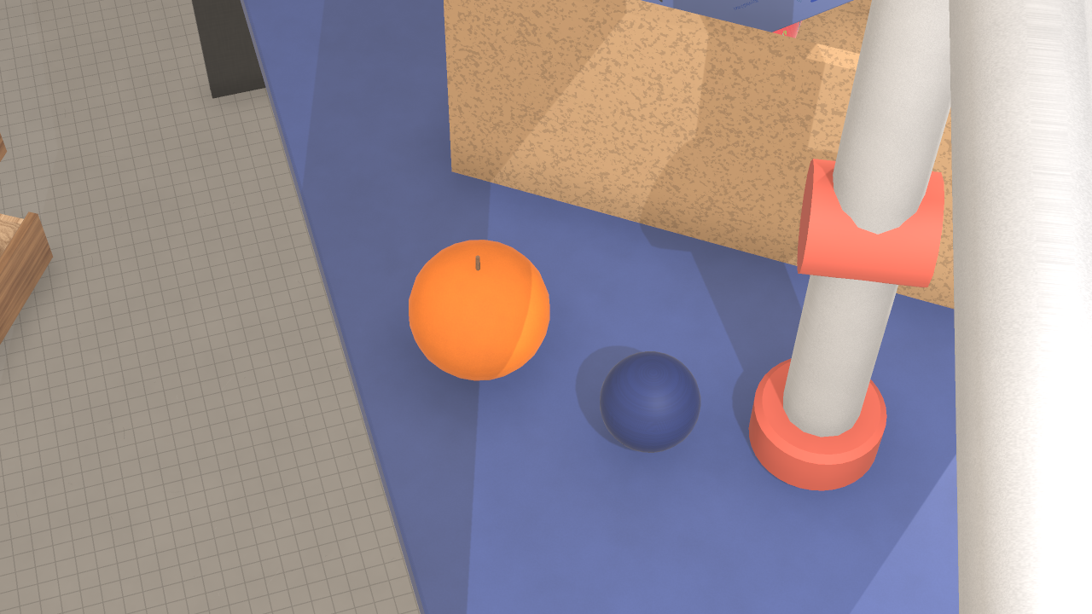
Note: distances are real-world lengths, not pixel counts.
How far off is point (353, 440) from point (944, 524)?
3.423ft

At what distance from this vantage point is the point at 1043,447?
403 mm

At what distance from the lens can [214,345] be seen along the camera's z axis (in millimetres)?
1920

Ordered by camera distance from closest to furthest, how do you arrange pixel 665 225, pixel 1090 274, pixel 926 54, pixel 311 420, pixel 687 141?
pixel 1090 274 → pixel 926 54 → pixel 687 141 → pixel 665 225 → pixel 311 420

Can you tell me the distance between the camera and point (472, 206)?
1033mm

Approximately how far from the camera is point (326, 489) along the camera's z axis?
1800mm

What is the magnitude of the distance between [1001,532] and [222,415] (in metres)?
1.540

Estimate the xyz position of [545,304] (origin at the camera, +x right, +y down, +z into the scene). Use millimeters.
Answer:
(0, -1, 921)

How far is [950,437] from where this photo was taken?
0.930 metres

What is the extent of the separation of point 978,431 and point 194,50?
6.384 feet

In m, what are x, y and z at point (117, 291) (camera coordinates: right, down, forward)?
(-0.521, -0.019, 1.968)

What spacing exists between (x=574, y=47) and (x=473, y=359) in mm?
189

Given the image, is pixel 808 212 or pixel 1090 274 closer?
pixel 1090 274

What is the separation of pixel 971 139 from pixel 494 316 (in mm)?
465

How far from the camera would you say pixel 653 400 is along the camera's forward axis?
2.885ft

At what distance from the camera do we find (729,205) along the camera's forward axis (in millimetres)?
986

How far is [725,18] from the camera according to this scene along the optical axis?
0.933m

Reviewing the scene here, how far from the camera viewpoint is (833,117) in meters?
0.901

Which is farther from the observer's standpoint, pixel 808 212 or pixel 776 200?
pixel 776 200

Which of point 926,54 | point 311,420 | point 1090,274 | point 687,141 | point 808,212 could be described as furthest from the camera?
point 311,420

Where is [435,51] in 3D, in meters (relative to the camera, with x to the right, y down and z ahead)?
(-0.076, -0.177, 1.120)

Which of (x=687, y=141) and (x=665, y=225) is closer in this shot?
(x=687, y=141)

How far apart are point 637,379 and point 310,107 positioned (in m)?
0.337
